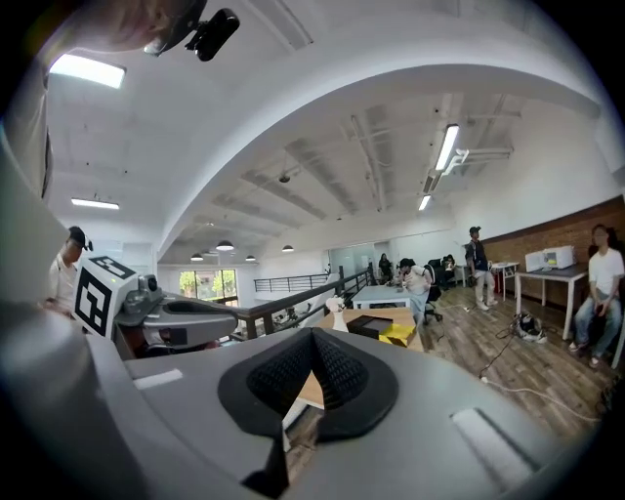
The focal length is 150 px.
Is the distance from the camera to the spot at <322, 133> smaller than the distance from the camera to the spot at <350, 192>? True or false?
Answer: True.
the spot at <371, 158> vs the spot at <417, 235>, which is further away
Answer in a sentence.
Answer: For the spot at <371, 158> versus the spot at <417, 235>, the deeper object is the spot at <417, 235>.
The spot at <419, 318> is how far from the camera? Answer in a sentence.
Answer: The depth at the spot at <419, 318> is 0.93 m.
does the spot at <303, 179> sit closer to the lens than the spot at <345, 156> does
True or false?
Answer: False.
